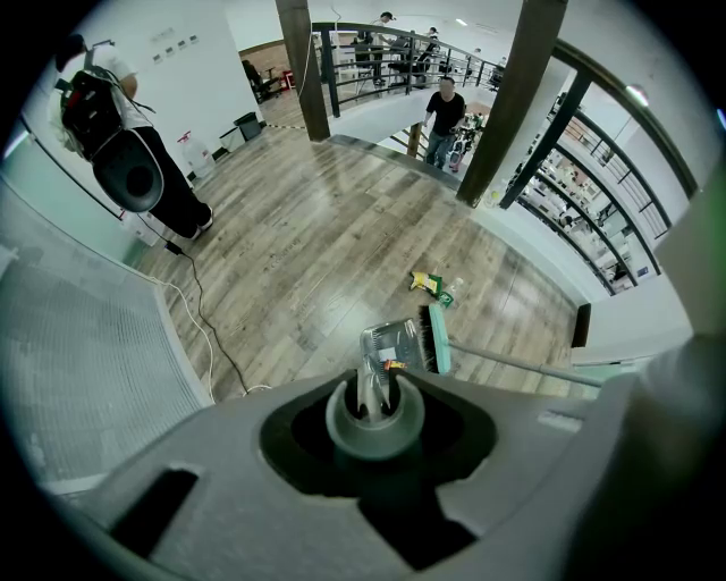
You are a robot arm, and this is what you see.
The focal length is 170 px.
Q1. Depth check: which is nearer the camera, the point at (497, 188) or the point at (372, 194)?
A1. The point at (497, 188).

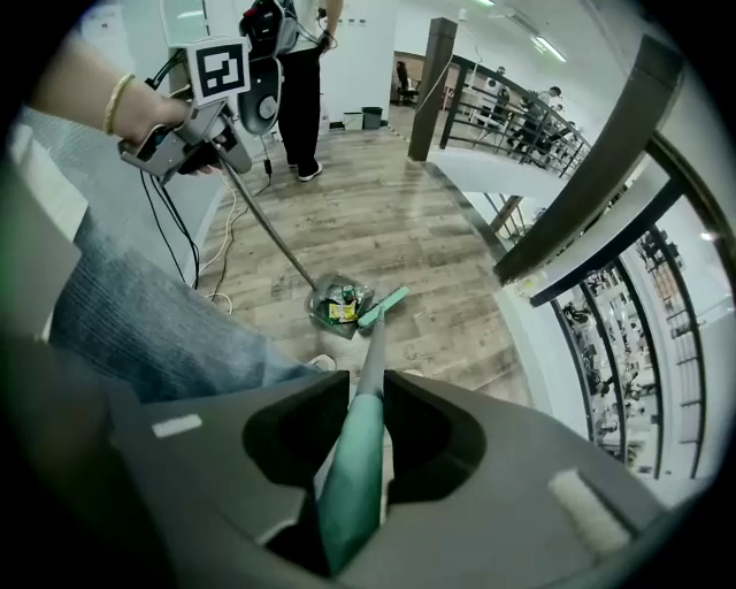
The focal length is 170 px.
Q2. Depth check: which is nearer the camera, the point at (315, 352) or the point at (405, 189)?
A2. The point at (315, 352).

